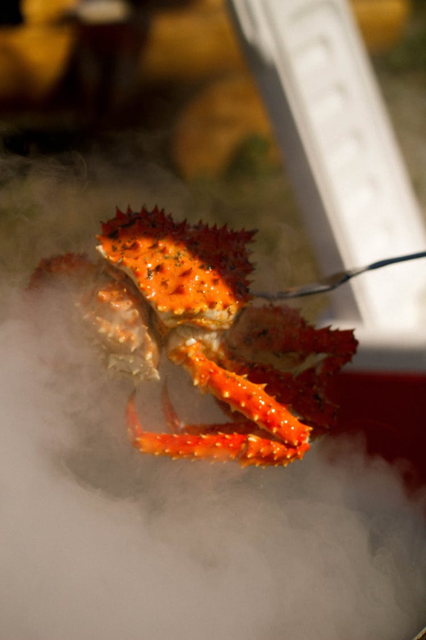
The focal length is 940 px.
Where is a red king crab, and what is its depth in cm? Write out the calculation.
Location: (205, 337)
Edges: (97, 237), (309, 434)
Size in pixels = sqrt((309 - 97)^2 + (434 - 237)^2) = 289 px
Real size ≈ 21.0 cm
Distance = focal length * real size / size in pixels = 940 * 21.0 / 289 = 68.3 cm
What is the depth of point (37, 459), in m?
0.750
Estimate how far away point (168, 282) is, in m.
0.668
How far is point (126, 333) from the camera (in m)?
0.668
